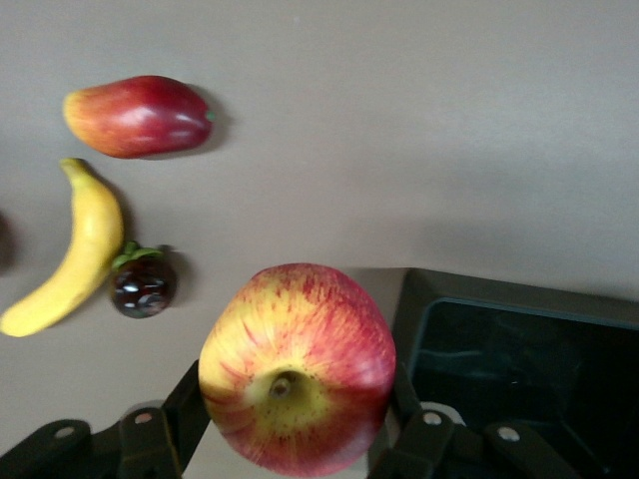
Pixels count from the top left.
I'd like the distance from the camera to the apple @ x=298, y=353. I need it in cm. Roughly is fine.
12cm
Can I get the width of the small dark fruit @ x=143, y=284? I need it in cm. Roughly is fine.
6cm
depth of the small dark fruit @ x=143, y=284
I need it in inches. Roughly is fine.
14in
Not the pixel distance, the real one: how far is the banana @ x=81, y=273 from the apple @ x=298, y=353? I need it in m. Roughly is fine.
0.32m
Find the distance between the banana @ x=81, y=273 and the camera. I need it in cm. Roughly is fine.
36cm
